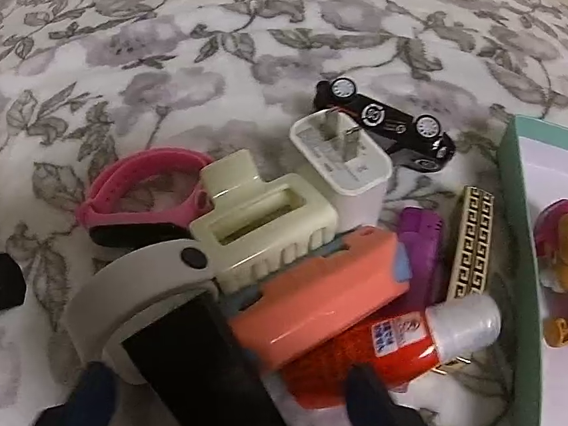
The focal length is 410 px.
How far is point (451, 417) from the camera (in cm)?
13.4
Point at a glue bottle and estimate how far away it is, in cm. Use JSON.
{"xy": [400, 345], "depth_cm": 11.9}
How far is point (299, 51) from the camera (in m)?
0.239
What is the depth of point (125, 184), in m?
0.200
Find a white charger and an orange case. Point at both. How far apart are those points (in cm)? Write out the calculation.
White charger: pixel (345, 161), depth ≈ 14.6 cm
Orange case: pixel (311, 303), depth ≈ 13.1 cm
Gap across the image ≈ 5.4 cm
Depth gap = 14.6 - 13.1 = 1.5 cm
Distance = sqrt(gap across the image^2 + depth gap^2) = sqrt(5.4^2 + 1.5^2) = 5.6 cm
